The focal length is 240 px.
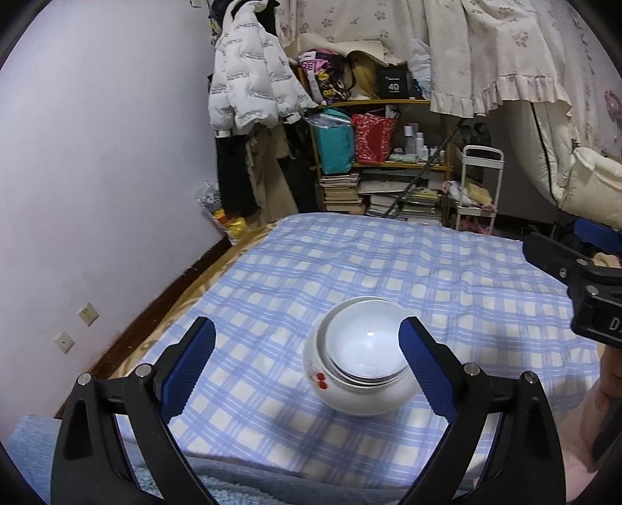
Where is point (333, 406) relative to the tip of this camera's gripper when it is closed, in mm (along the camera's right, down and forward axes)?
(32, 155, 120)

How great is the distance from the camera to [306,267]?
51.8cm

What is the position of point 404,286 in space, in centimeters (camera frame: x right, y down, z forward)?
(18.1, 6.4, 42.4)

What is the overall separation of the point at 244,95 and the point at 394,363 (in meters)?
0.948

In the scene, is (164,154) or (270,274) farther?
(164,154)

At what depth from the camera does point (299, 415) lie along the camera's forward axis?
0.886ft

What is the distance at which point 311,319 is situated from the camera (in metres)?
0.409

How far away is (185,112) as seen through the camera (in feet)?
3.392

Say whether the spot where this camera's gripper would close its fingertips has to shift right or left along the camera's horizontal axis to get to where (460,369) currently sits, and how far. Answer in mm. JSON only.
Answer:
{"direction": "right", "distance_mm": 53}

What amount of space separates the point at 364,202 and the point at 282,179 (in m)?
0.467

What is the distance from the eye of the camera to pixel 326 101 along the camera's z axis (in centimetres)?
100.4

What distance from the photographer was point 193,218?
1.237m

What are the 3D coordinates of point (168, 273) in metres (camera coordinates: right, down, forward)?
(-0.757, 0.112, 1.151)

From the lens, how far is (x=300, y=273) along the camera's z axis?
1.652 feet

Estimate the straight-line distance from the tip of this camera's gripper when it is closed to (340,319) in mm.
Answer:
176

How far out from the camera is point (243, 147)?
1.075 meters

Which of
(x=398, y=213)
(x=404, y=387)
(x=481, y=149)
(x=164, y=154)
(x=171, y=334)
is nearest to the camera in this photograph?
(x=404, y=387)

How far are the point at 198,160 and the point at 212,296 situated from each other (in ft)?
3.294

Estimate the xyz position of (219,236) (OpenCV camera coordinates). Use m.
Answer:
(-0.556, -0.100, 1.434)

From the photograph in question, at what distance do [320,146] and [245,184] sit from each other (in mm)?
429

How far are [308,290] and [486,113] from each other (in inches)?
38.40

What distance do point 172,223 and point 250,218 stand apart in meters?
0.435

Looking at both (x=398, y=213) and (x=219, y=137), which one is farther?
(x=398, y=213)

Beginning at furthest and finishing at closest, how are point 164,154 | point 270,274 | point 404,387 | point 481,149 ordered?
point 164,154 → point 481,149 → point 270,274 → point 404,387

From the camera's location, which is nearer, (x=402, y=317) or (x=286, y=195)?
(x=402, y=317)

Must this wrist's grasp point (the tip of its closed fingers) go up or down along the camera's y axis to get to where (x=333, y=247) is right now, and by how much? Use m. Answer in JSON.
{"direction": "up", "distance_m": 0.048}

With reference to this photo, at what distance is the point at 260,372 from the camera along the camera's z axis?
330mm
